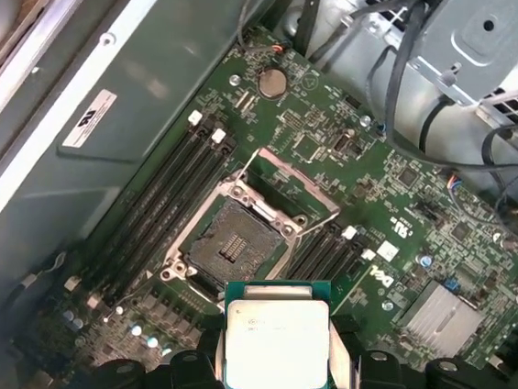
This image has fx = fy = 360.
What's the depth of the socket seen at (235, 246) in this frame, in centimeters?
about 27.3 cm

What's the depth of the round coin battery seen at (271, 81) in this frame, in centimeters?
about 26.4 cm

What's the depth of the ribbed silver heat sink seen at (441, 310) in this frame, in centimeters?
about 26.9 cm

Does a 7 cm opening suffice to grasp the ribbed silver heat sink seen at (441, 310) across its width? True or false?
true

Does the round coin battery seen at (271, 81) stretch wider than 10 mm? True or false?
true

